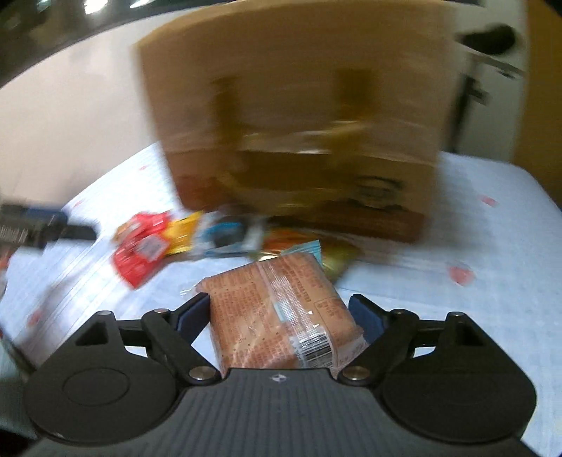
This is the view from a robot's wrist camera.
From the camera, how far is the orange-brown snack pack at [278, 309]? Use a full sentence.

Looking through the camera, the orange-brown snack pack at [278, 309] is about 11.7 cm away.

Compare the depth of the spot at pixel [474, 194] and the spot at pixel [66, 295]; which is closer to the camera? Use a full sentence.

Weighing the spot at pixel [474, 194] against the spot at pixel [66, 295] for camera distance, the nearer is the spot at pixel [66, 295].

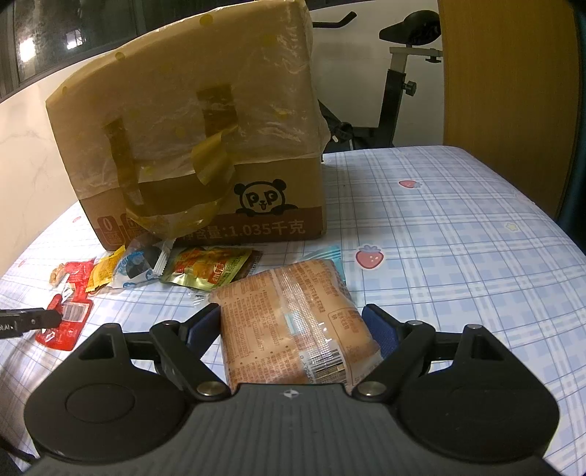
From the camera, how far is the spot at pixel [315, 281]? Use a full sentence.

Looking through the camera, the spot at pixel [315, 281] is about 13.6 cm away.

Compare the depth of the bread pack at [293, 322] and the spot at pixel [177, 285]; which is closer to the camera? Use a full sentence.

Weighing the bread pack at [293, 322] against the spot at pixel [177, 285] for camera distance, the nearer is the bread pack at [293, 322].

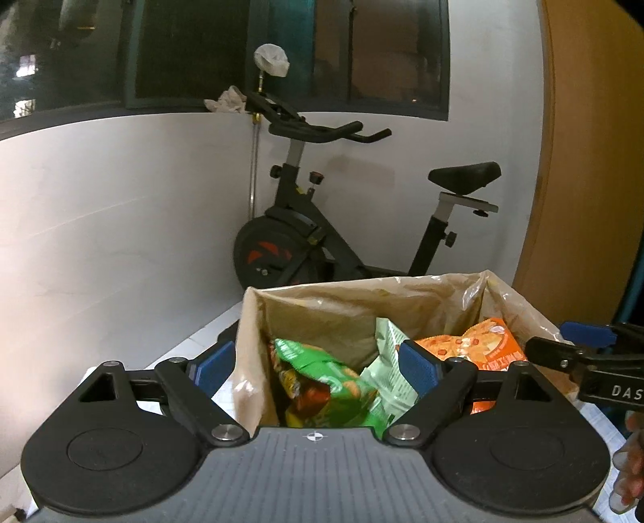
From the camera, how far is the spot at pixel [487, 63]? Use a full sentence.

Looking through the camera, the spot at pixel [487, 63] is about 84.7 cm away.

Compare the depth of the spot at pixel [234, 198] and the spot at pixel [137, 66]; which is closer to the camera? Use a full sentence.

Weighing the spot at pixel [234, 198] against the spot at pixel [137, 66] for camera distance, the nearer is the spot at pixel [137, 66].

